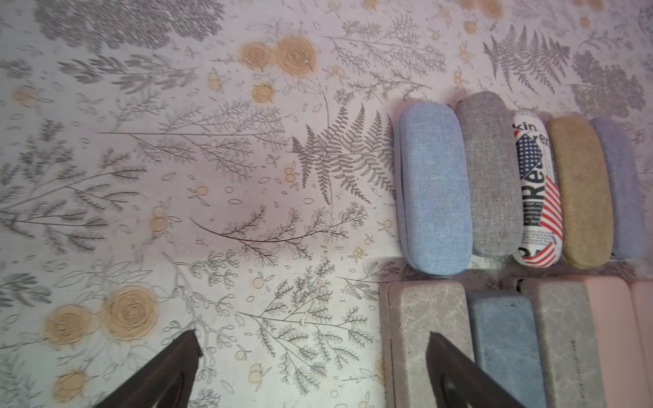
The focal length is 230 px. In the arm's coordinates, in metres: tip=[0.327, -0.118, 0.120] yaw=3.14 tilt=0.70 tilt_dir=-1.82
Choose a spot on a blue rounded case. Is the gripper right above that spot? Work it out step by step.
Blue rounded case: at (436, 187)
Spot straight below the gripper: (293, 299)
Error right in the image: about 0.123 m
Error up in the image: about 0.090 m
Image right, in the arm's axes = (cos(yaw), sin(yaw)) = (cos(3.14), sin(3.14)) = (-1.000, 0.002)
Image up, in the arm's axes = (-sin(yaw), cos(yaw)) = (-0.002, -1.000)
Move = error right * image right + error up * image up = 0.123 * (-1.000, 0.002) + 0.090 * (-0.002, -1.000) = (-0.123, -0.090) m
New position = tip + move = (0.327, -0.118) + (-0.123, -0.090) = (0.204, -0.208) m
Distance to move = sqrt((-0.123)^2 + (-0.090)^2) = 0.152 m
Lined up (within 0.02 m)? 0.152 >= 0.02, so no
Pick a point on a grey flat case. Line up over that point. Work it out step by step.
Grey flat case: at (405, 310)
Spot straight below the gripper: (293, 299)
Error right in the image: about 0.087 m
Error up in the image: about -0.007 m
Image right, in the arm's axes = (cos(yaw), sin(yaw)) = (cos(3.14), sin(3.14)) = (-1.000, 0.002)
Image up, in the arm's axes = (-sin(yaw), cos(yaw)) = (-0.002, -1.000)
Move = error right * image right + error up * image up = 0.087 * (-1.000, 0.002) + (-0.007) * (-0.002, -1.000) = (-0.087, 0.007) m
New position = tip + move = (0.327, -0.118) + (-0.087, 0.007) = (0.240, -0.111) m
Distance to move = sqrt((-0.087)^2 + 0.007^2) = 0.087 m
Already lined up (within 0.02 m)? 0.087 >= 0.02, so no
